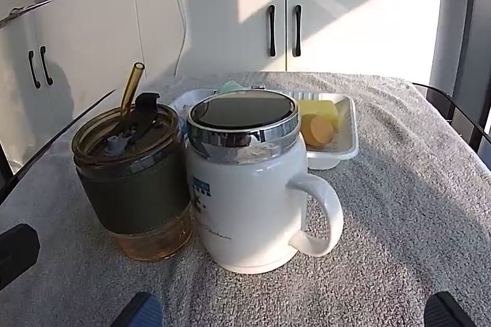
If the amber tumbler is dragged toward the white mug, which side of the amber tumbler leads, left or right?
right

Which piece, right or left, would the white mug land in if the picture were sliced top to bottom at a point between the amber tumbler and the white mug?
right

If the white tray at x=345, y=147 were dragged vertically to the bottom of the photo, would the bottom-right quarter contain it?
yes

